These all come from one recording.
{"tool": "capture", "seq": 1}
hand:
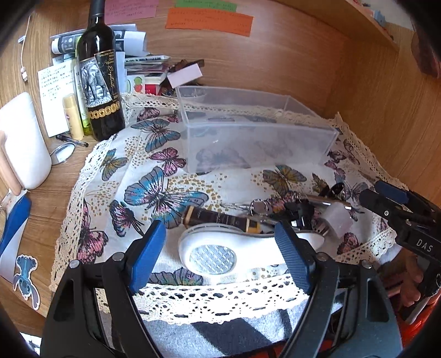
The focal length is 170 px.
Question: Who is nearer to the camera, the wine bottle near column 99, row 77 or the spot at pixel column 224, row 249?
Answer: the spot at pixel column 224, row 249

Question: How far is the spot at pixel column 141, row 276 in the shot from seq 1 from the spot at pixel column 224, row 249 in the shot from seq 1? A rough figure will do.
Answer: 64 millimeters

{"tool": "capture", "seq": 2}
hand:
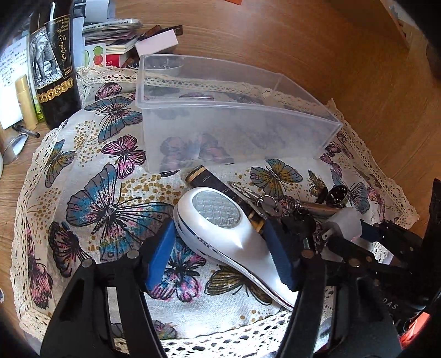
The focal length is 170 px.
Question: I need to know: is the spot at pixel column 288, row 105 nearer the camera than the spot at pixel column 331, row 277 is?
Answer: no

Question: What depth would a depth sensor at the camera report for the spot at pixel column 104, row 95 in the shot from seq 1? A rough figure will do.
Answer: 203 millimeters

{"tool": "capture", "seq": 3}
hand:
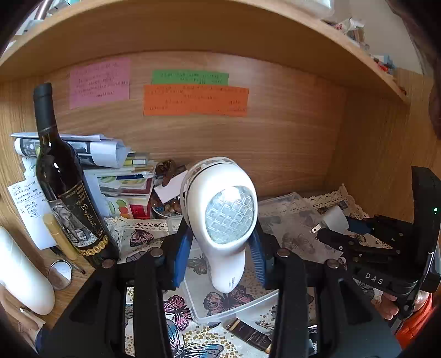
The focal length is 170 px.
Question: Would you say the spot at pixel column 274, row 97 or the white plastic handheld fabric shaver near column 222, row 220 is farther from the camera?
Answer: the spot at pixel column 274, row 97

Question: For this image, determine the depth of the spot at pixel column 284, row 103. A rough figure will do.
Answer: 340 millimeters

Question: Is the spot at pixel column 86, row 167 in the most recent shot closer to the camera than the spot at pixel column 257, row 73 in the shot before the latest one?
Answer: yes

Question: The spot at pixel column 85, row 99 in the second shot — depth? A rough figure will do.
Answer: 187 millimeters

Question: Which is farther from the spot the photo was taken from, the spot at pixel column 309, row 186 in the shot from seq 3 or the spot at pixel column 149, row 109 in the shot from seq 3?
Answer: the spot at pixel column 309, row 186 in the shot from seq 3

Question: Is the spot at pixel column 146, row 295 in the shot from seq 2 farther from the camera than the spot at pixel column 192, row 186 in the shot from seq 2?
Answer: no

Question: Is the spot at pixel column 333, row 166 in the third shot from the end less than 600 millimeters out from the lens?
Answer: yes

